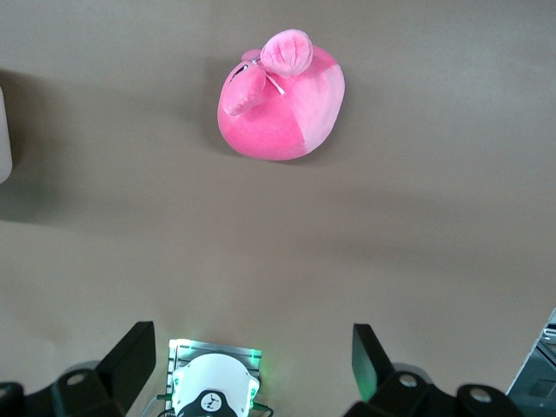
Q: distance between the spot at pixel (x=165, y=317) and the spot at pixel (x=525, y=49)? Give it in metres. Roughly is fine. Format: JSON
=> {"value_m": 0.79}
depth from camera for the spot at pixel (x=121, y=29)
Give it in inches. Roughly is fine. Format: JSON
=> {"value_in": 20}
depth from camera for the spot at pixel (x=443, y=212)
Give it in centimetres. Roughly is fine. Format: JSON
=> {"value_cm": 61}
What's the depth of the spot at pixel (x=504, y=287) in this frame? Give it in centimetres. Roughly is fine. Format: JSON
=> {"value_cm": 66}
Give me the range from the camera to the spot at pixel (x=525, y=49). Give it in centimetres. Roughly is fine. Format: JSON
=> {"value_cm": 51}
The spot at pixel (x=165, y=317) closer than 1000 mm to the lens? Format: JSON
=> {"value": true}
